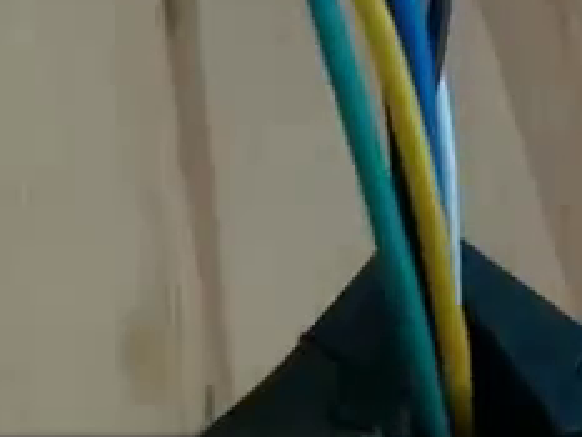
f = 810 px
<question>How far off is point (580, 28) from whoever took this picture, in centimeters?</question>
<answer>~21.4cm</answer>
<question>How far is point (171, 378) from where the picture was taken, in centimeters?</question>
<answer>~20.7cm</answer>
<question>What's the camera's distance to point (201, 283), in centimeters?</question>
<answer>~21.2cm</answer>
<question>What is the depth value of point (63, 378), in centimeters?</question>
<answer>~21.1cm</answer>
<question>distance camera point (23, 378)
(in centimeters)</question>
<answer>~21.2cm</answer>
